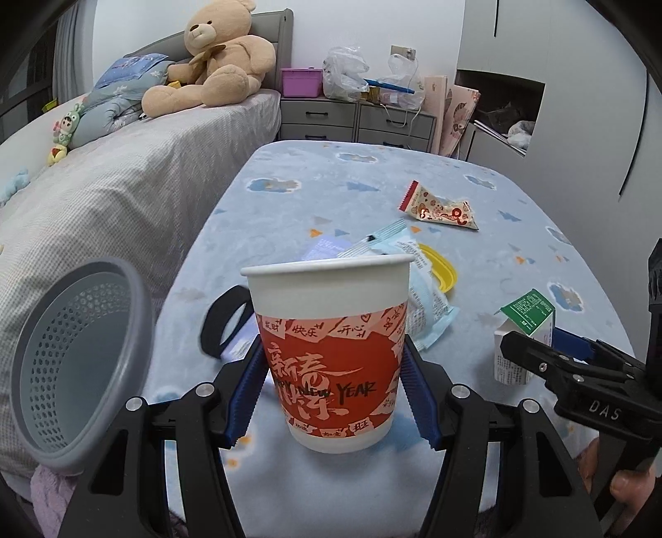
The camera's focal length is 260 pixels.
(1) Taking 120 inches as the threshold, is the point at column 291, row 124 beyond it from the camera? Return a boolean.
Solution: False
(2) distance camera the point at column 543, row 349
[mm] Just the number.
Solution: 106
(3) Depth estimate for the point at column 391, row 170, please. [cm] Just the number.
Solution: 45.9
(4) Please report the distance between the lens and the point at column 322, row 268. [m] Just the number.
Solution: 0.075
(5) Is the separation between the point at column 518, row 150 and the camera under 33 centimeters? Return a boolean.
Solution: False
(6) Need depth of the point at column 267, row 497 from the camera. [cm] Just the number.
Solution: 11.6
